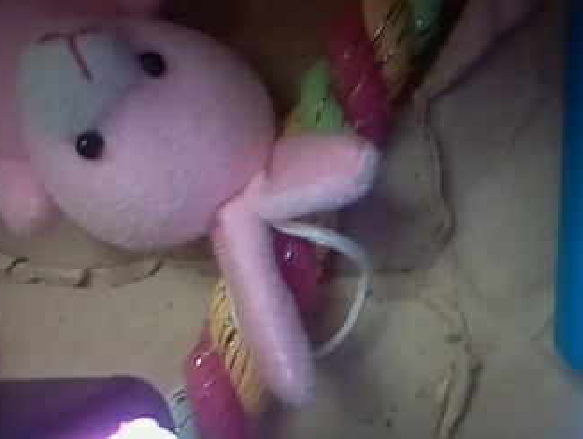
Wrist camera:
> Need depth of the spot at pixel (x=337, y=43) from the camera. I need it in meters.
0.113
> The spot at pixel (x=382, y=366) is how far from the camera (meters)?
0.126
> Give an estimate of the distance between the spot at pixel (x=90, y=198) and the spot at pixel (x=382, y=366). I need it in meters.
0.068
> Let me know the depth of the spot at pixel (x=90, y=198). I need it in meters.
0.103
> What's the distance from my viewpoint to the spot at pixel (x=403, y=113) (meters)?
0.118
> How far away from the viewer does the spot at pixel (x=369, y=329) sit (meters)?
0.126
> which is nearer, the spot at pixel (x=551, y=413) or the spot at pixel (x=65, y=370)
spot at pixel (x=551, y=413)
